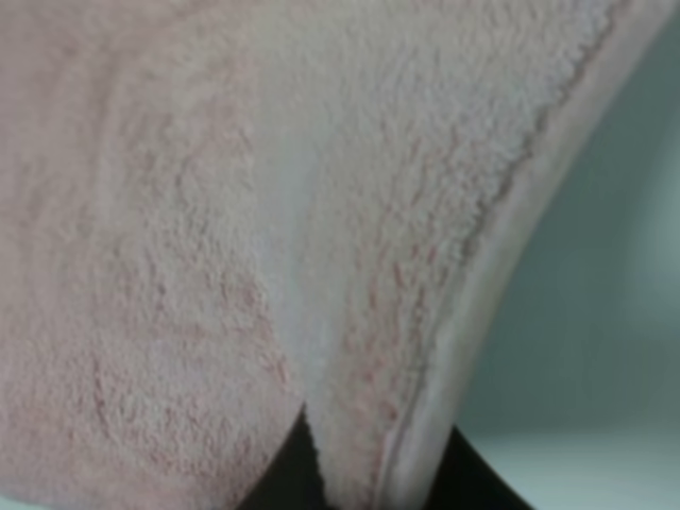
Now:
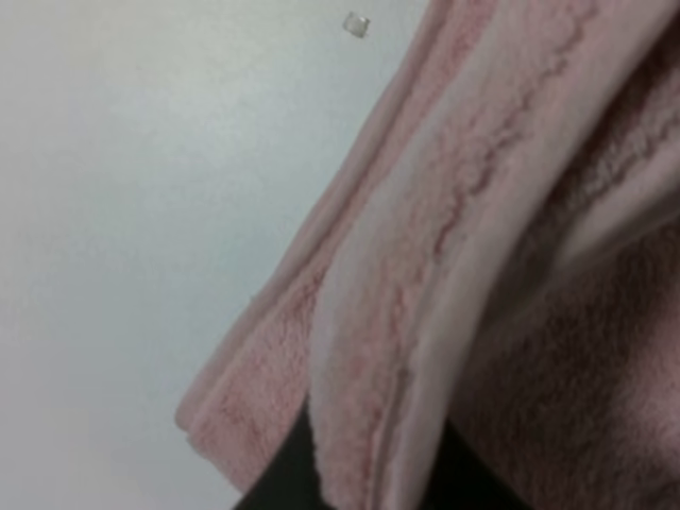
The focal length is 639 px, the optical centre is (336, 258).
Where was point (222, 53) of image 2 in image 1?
out of view
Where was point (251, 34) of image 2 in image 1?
out of view
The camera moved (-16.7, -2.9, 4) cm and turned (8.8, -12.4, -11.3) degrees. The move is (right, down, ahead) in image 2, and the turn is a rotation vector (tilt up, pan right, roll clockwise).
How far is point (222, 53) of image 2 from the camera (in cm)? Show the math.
In image 1: out of view, so can't triangulate
Estimated depth ≈ 19.5 cm
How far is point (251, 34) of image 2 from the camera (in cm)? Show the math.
In image 1: out of view, so can't triangulate
Estimated depth ≈ 19.2 cm
